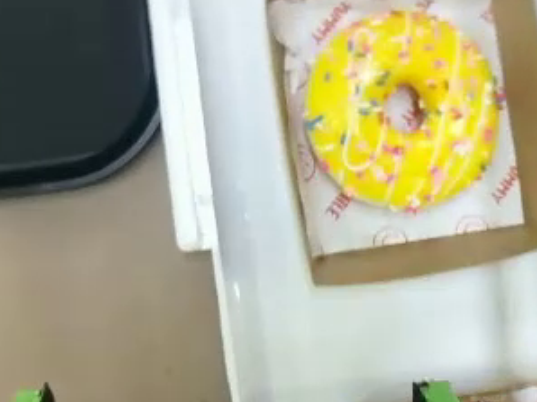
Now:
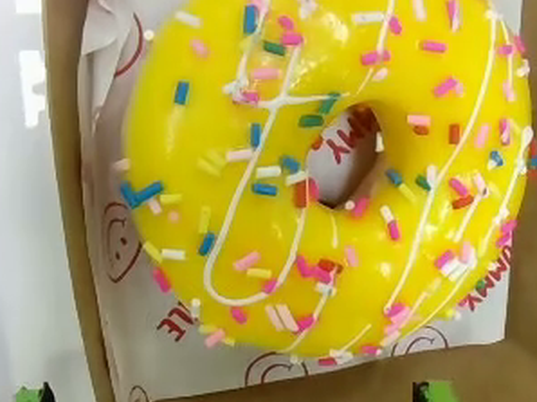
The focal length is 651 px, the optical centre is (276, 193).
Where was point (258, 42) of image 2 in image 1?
[354, 54]
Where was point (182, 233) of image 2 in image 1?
[331, 136]
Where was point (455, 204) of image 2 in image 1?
[454, 118]
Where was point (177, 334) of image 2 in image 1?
[335, 216]
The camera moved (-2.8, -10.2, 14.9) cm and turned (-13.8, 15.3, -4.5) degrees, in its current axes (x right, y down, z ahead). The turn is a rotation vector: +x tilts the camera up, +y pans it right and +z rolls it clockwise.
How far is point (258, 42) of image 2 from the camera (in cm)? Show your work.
Match in image 1: (354, 54)
Lens distortion: small
With the camera's turn undone = (354, 54) rotated by (13.8, -15.3, 4.5) degrees = (196, -123)
Disparity in y = -123 - 42 = -165 px
Pixels from centre = -123 - 193 = -316 px
Depth = (focal length * move down - pixels from centre * move ahead) / disparity = (651 * (-10.2) - (-316) * 14.9) / (-165) = (-6640.2 - (-4708.4)) / (-165) = -1931.8 / (-165) = 11.7 cm
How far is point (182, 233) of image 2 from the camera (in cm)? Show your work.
Match in image 1: (331, 136)
Lens distortion: small
With the camera's turn undone = (331, 136) rotated by (13.8, -15.3, 4.5) degrees = (164, -34)
Disparity in y = -34 - 233 = -267 px
Pixels from centre = -34 - 193 = -227 px
Depth = (focal length * move down - pixels from centre * move ahead) / disparity = (651 * (-10.2) - (-227) * 14.9) / (-267) = (-6640.2 - (-3382.3)) / (-267) = -3257.9 / (-267) = 12.2 cm
